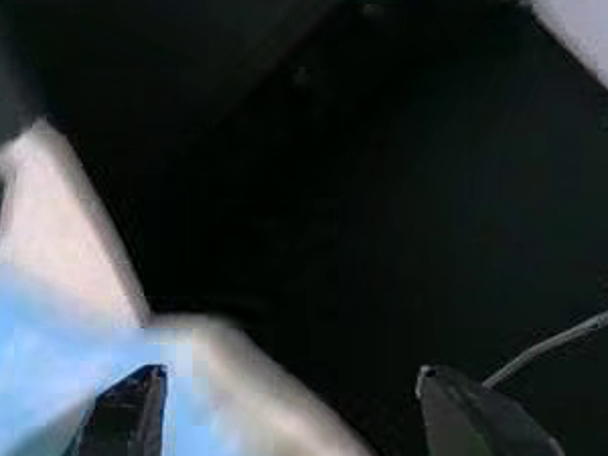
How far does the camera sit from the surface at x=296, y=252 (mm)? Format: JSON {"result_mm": 897}
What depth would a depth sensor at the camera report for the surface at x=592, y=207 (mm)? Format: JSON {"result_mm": 840}
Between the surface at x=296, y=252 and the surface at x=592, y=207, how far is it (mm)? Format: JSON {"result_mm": 295}
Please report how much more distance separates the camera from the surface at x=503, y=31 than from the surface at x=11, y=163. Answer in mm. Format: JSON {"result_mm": 520}
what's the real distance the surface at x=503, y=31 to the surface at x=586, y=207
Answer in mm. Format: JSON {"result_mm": 202}
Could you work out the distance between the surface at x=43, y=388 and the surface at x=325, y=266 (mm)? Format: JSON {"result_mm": 771}
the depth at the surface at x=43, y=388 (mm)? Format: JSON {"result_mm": 119}
